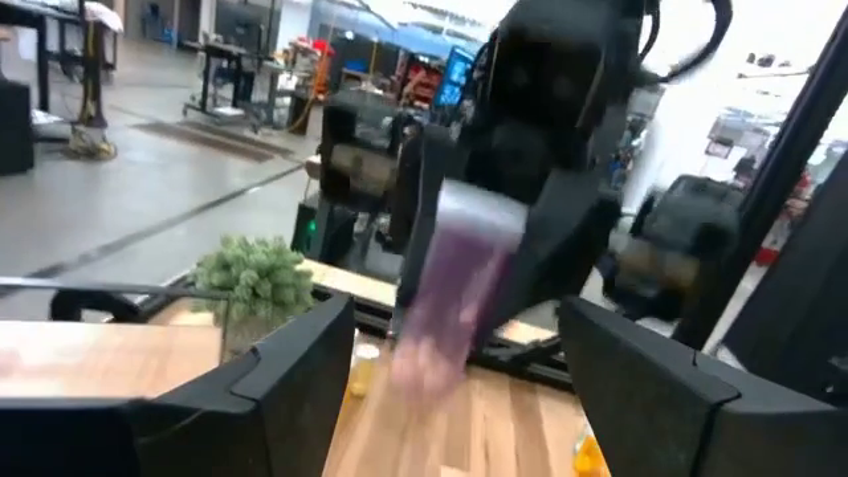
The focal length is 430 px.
1. How far in front of the tool tip does the pink bottle located at (456, 305) sit along the tool axis, ignoring sideways offset?
2.7 centimetres
